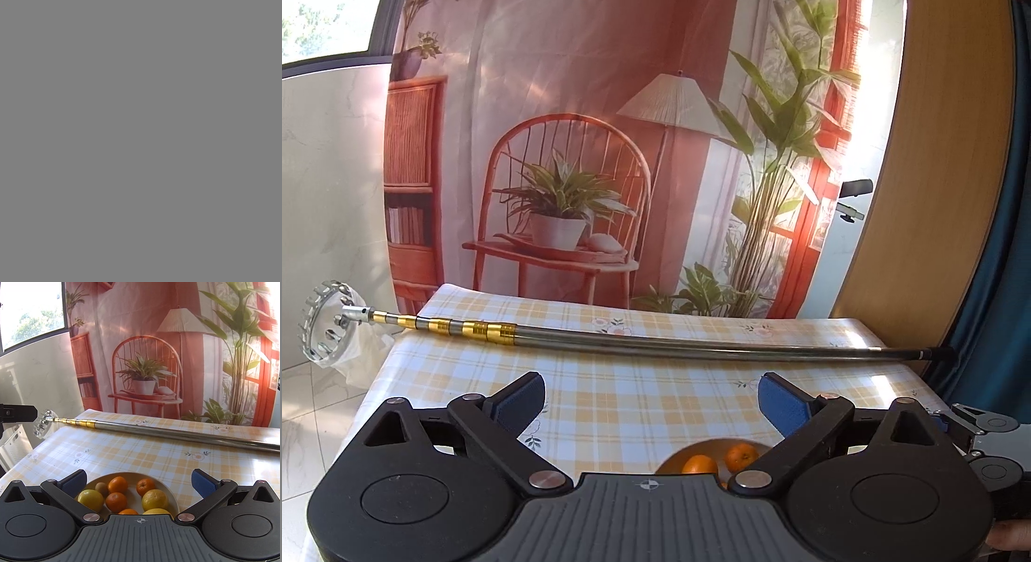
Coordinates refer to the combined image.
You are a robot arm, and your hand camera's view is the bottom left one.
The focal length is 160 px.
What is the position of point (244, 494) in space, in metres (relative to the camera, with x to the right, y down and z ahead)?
(0.060, 0.040, 0.071)

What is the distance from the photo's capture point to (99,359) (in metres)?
0.927

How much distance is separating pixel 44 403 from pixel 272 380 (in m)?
1.650

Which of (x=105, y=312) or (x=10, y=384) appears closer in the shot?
(x=105, y=312)

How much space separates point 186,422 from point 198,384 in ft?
1.023

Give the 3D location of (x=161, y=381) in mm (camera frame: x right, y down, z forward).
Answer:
(116, -217, 835)

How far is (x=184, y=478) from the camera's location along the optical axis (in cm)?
32.3

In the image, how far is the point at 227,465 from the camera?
33.2 cm

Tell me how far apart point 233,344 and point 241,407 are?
0.311 meters

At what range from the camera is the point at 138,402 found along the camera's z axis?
957 mm

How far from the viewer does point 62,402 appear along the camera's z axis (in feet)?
4.368

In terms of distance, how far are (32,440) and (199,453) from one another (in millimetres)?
1366

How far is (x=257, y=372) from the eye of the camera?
577mm

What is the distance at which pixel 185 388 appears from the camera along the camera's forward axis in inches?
31.51

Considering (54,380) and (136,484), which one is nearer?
(136,484)

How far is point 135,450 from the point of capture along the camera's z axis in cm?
42.9

